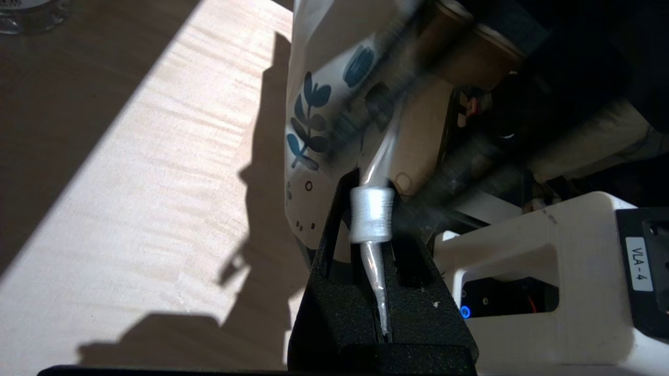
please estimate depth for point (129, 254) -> 19.7 cm
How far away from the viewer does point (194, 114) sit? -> 24.6 cm
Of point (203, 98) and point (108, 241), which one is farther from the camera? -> Point (203, 98)
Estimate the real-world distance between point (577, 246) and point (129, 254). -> 33.8 cm
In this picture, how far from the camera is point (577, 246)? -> 28.5 cm
